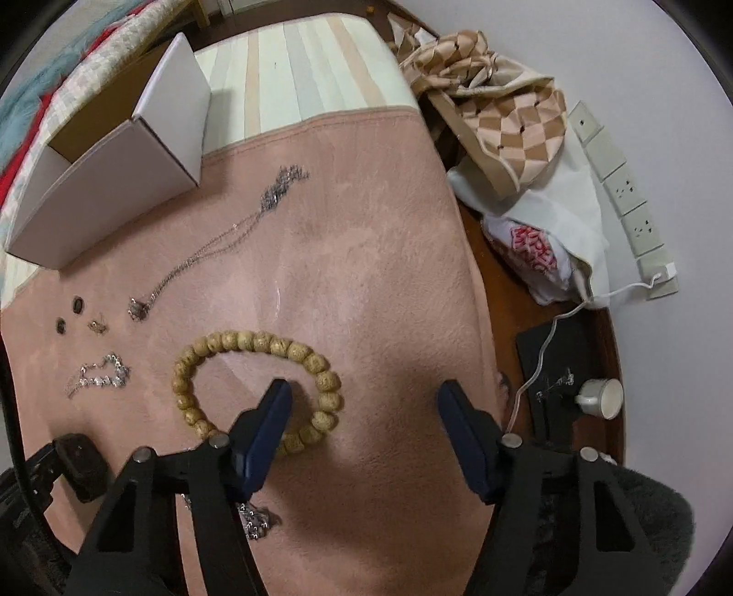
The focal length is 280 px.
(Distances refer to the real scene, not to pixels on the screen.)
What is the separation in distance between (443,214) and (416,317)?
0.057 m

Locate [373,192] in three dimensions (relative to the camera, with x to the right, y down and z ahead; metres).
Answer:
(0.005, -0.062, 0.139)

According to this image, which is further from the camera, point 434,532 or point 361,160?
point 361,160

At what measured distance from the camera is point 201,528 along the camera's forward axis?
0.039 metres

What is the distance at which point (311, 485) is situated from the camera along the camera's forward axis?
0.114 m

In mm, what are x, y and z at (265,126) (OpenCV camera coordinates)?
(-64, -120, 147)

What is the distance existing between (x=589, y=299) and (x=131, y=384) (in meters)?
0.629

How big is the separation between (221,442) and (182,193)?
0.497 ft

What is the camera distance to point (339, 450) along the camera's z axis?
117mm

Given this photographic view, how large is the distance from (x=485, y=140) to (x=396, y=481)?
0.542 meters

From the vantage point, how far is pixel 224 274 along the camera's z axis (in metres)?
0.131

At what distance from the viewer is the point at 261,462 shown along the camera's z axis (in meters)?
0.073

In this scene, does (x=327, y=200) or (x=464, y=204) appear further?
(x=464, y=204)

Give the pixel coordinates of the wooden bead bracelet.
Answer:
(256, 379)

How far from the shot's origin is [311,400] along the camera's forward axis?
121 millimetres

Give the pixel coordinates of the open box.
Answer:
(113, 183)

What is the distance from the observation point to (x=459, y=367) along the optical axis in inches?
4.90

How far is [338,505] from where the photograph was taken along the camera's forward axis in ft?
0.367

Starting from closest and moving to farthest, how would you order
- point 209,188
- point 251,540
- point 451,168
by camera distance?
point 251,540, point 209,188, point 451,168
